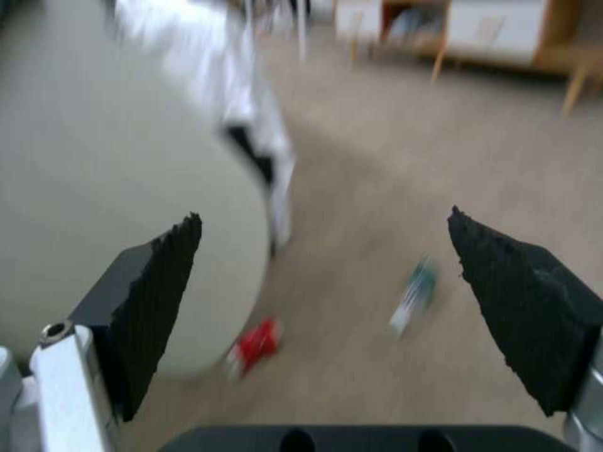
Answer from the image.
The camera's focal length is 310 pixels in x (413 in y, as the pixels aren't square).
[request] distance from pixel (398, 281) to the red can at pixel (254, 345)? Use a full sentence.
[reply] From pixel (398, 281) to the red can at pixel (254, 345) it is 36.1 centimetres.
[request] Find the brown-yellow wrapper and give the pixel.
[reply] There isn't a brown-yellow wrapper in this view.
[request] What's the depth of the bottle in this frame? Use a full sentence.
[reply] The range from the camera to the bottle is 68.8 centimetres.
